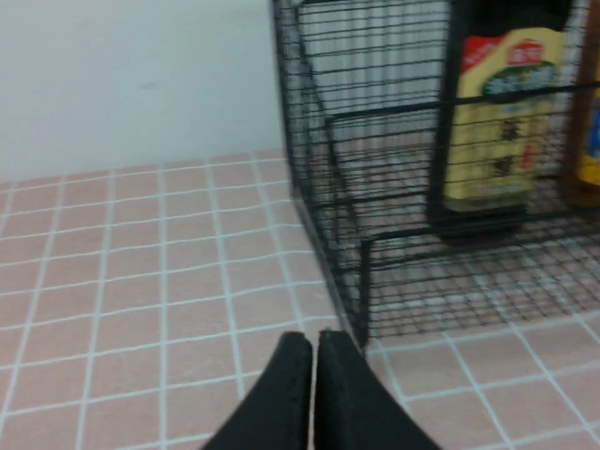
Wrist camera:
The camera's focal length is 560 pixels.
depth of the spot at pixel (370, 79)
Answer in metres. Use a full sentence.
Along the camera's viewing axis, the spot at pixel (370, 79) is 0.586 metres out.
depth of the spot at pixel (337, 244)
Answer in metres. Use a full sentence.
Along the camera's viewing axis, the spot at pixel (337, 244) is 0.361 metres out.
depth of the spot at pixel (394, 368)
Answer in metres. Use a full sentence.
Along the camera's viewing axis, the spot at pixel (394, 368) is 0.362 metres out.
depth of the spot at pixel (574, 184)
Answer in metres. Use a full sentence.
Along the camera's viewing axis, the spot at pixel (574, 184) is 0.425 metres out.
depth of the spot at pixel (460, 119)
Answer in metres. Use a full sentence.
Along the camera's viewing axis, the spot at pixel (460, 119) is 0.343 metres out.
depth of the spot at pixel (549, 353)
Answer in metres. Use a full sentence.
Along the camera's viewing axis, the spot at pixel (549, 353) is 0.366 metres out.
